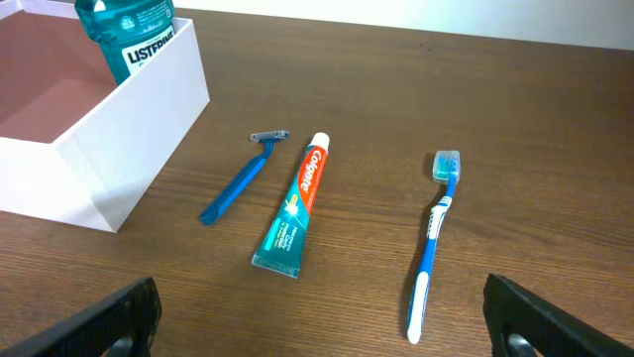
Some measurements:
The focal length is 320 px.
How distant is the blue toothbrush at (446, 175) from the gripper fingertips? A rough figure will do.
About 245 mm straight-line.
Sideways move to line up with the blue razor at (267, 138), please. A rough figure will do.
It's 50 mm left.
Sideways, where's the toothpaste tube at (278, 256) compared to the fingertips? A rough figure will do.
27 mm left or so.
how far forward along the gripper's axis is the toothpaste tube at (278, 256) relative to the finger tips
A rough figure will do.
Still 119 mm.
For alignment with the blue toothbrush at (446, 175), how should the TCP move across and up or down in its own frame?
Move 123 mm right and 52 mm down.
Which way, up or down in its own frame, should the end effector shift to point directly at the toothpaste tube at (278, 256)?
You'd move down.
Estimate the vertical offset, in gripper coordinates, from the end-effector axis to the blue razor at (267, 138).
Move 31 mm down.
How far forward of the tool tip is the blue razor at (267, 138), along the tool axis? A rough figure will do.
249 mm ahead.
